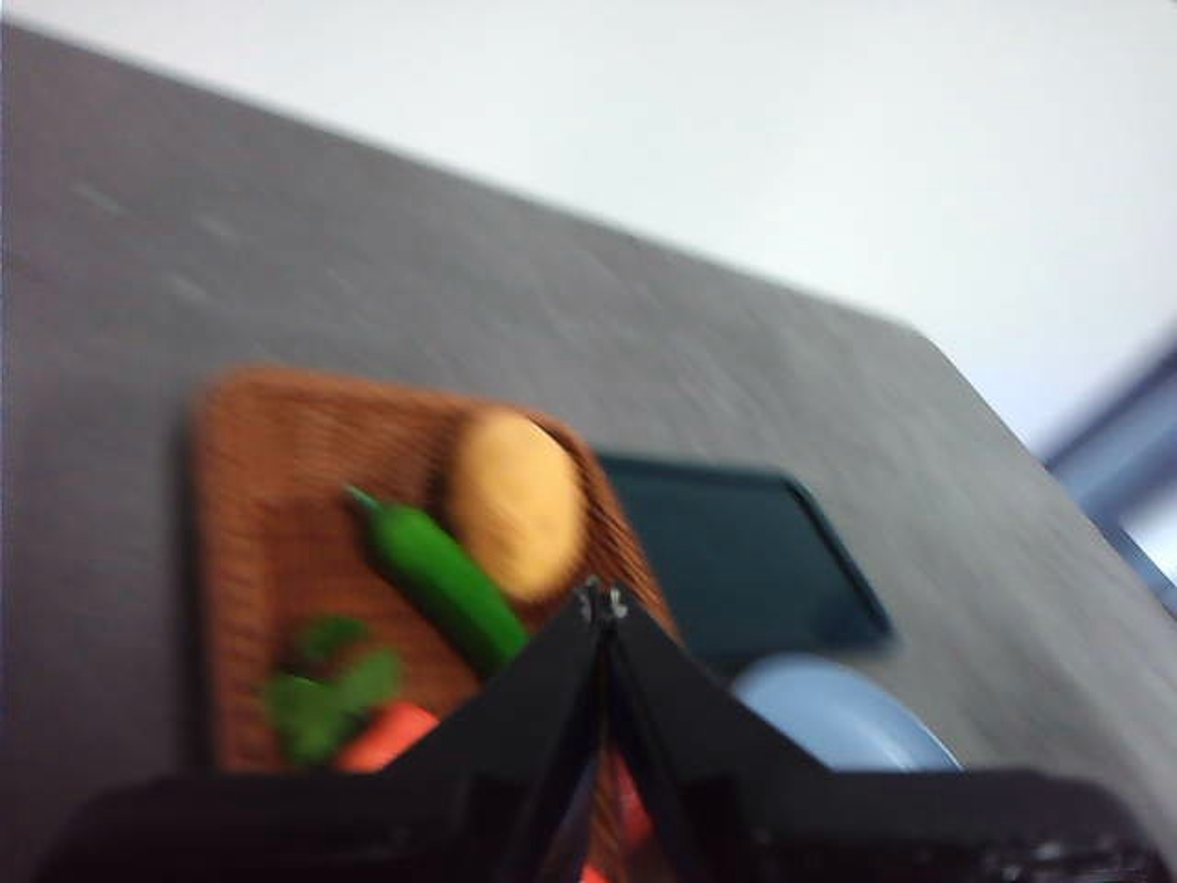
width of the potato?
about 8.3 centimetres
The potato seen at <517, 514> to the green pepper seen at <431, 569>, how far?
about 4.4 centimetres
